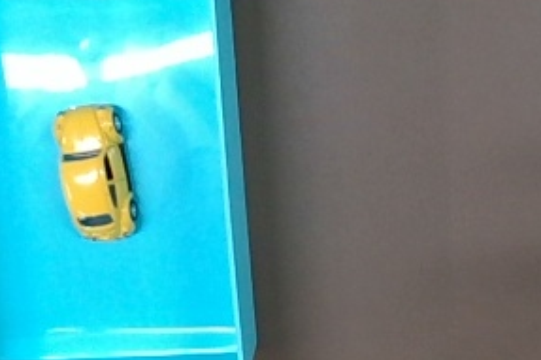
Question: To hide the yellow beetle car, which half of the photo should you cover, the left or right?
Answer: left

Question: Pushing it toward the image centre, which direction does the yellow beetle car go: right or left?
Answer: right

